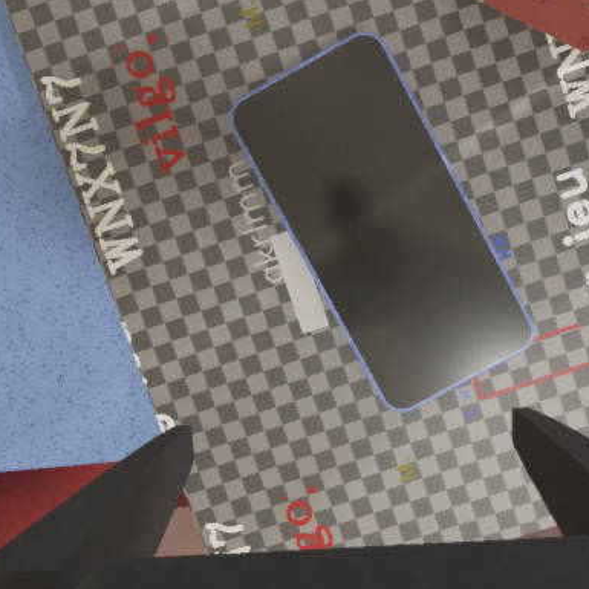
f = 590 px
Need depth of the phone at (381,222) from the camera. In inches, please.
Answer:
9.7 in
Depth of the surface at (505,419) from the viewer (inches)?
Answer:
10.3 in
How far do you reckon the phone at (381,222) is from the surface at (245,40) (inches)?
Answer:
3.8 in
